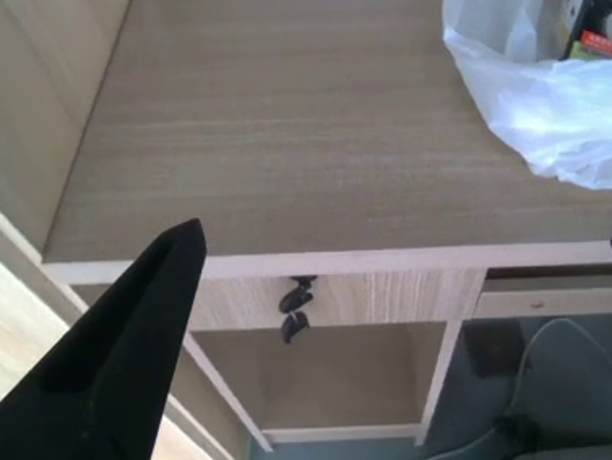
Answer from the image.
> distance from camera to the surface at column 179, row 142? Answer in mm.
It's roughly 442 mm from the lens.
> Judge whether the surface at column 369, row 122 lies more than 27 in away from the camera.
no
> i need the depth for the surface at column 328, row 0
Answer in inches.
It's about 21.4 in away.
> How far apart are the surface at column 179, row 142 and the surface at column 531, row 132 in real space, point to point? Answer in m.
I get 0.266 m.
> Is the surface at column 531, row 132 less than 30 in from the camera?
yes
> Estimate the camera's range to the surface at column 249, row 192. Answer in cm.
I'd estimate 40.4 cm.
